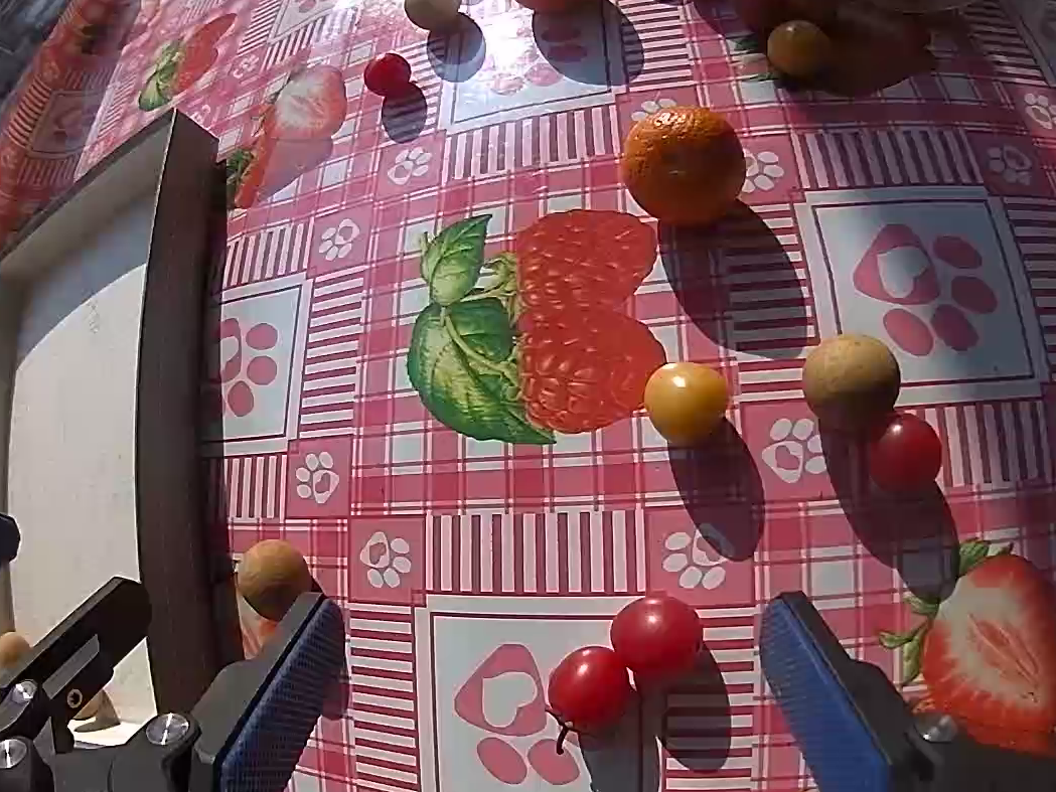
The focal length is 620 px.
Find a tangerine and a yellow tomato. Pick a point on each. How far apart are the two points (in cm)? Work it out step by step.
Tangerine: pixel (684, 164), depth ~ 16.1 cm
Yellow tomato: pixel (687, 403), depth ~ 15.8 cm
Difference in the image plane ~ 6.8 cm
Depth difference = 16.1 - 15.8 = 0.3 cm
Total distance = sqrt(difference in the image plane**2 + depth difference**2) = sqrt(6.8**2 + 0.3**2) = 6.8 cm
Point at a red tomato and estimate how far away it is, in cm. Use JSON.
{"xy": [905, 451], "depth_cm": 14.0}
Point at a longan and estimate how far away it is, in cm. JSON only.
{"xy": [850, 375], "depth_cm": 14.4}
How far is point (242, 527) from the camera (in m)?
0.214
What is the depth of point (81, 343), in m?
0.266
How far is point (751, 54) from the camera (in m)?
0.194
